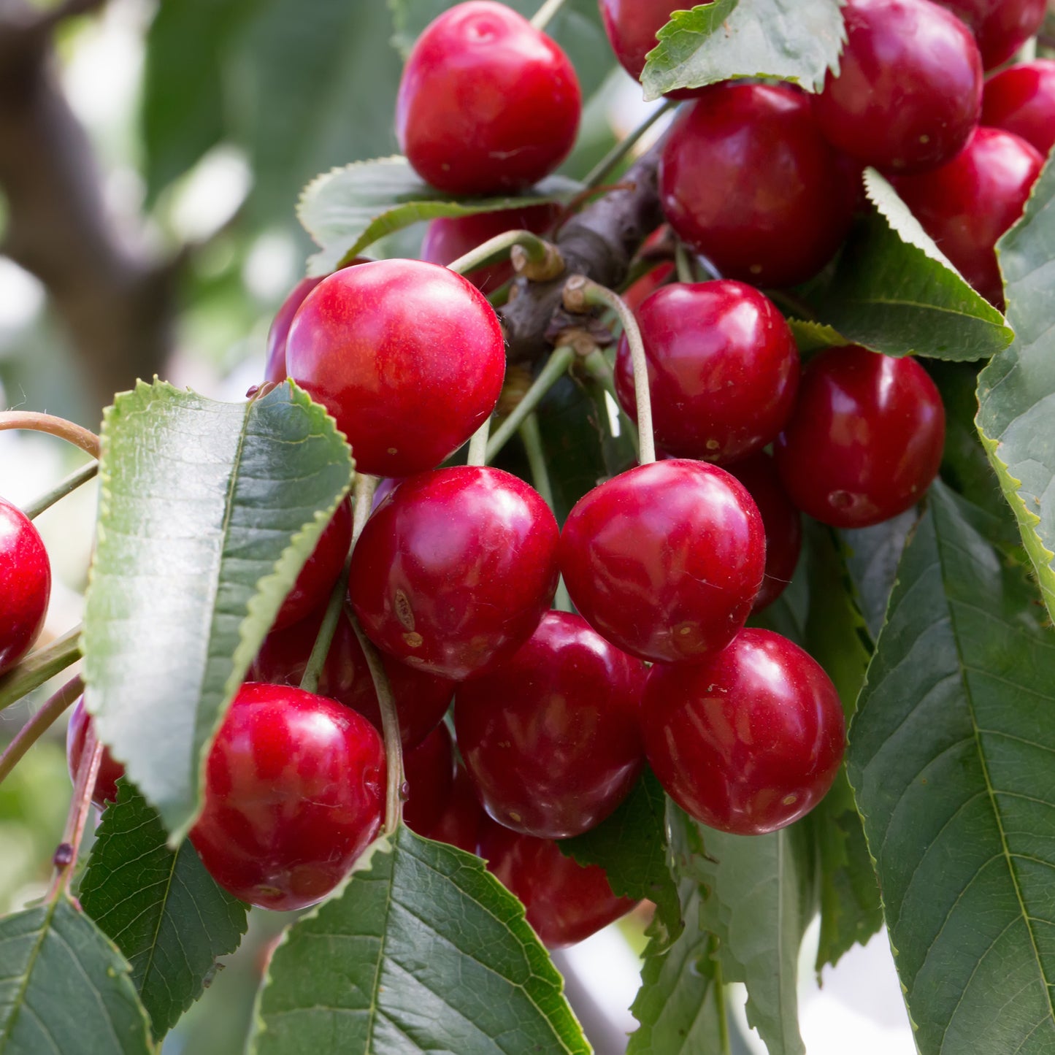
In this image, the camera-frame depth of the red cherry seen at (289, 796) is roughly 19 centimeters.
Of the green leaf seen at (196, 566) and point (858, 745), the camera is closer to the green leaf seen at (196, 566).
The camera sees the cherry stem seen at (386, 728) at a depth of 20 centimeters.
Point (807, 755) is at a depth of 21 centimeters.
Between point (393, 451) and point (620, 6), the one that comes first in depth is point (393, 451).
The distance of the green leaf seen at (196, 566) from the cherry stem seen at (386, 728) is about 4 centimeters.
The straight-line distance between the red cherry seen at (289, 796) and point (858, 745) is 7 centimeters.
